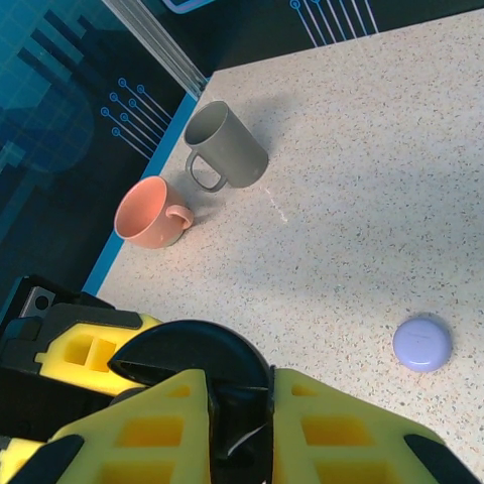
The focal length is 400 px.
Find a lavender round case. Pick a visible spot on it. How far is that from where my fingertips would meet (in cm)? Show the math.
Where the fingertips would meet: at (241, 392), depth ≈ 9.3 cm
Lavender round case: at (424, 344), depth ≈ 35.4 cm
Forward = object depth - fingertip depth = 35.4 - 9.3 = 26.1 cm
Right of the fingertips ≈ 16.9 cm
Down from the fingertips ≈ 5.4 cm
Straight-line distance = sqrt(forward^2 + right^2 + down^2) = sqrt(26.1^2 + 16.9^2 + 5.4^2) = 31.6 cm
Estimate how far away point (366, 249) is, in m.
0.453
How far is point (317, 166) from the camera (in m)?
0.557
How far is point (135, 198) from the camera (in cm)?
67.8
